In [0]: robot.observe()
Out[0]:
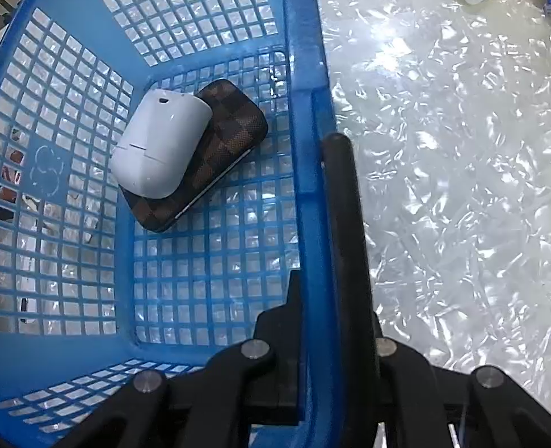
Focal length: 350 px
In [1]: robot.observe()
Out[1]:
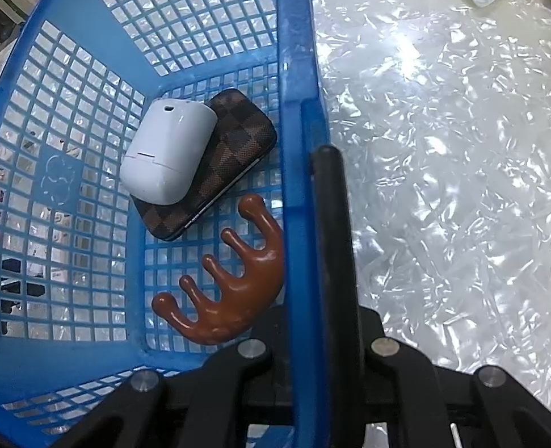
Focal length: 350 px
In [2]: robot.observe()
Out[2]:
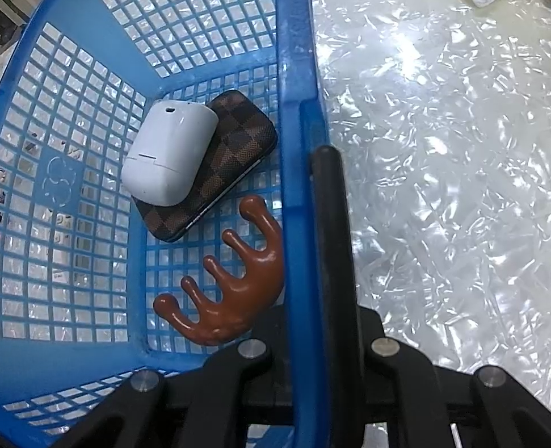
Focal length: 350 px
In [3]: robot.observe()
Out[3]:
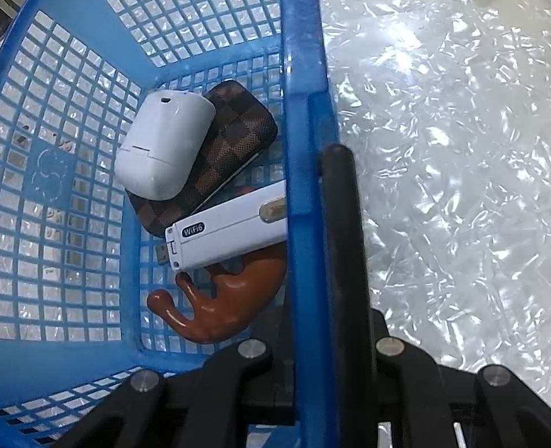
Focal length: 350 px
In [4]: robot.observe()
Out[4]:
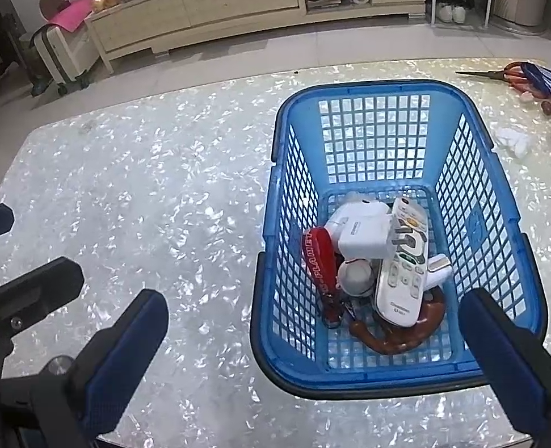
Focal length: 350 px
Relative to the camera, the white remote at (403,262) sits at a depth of 29.2 cm.
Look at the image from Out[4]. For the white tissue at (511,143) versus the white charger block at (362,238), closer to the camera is the white charger block.
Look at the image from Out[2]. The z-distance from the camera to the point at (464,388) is 6.7 cm.
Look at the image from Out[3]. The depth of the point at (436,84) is 19.8 cm.
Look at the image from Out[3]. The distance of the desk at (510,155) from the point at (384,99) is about 8.9 cm.
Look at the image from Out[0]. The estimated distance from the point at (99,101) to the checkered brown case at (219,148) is 10.3 cm.
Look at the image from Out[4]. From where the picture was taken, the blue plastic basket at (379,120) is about 34.2 cm away.
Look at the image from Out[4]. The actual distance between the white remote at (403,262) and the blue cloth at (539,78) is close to 44.7 cm.
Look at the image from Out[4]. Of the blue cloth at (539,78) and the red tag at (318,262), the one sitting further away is the blue cloth.
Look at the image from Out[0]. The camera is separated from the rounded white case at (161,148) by 19.3 cm.
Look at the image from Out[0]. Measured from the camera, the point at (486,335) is 17.0 cm away.
